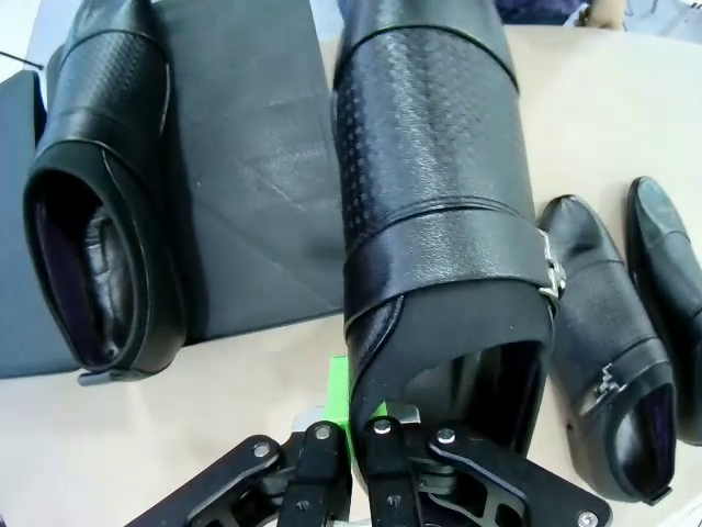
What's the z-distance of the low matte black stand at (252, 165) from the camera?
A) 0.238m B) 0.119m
A) 0.238m
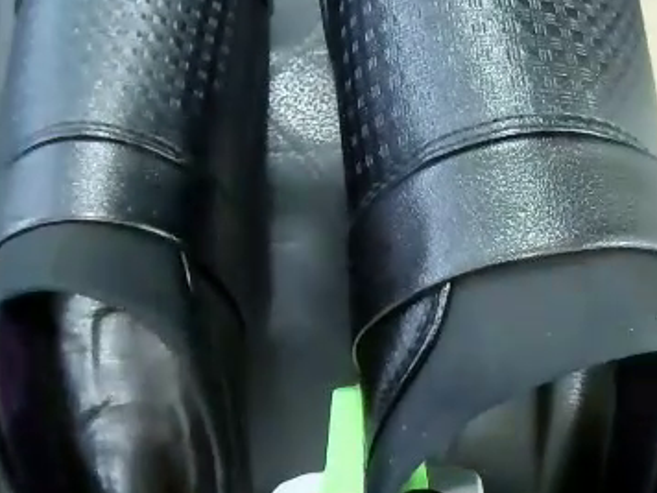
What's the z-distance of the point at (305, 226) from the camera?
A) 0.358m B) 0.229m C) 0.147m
B) 0.229m
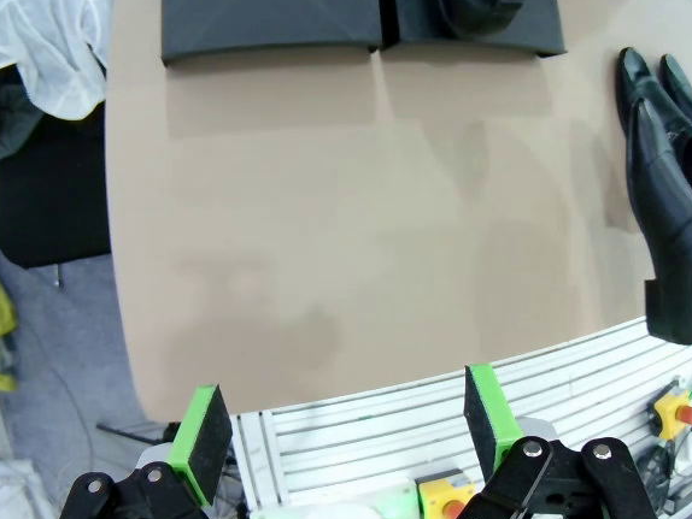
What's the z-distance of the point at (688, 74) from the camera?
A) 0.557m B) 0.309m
A) 0.557m
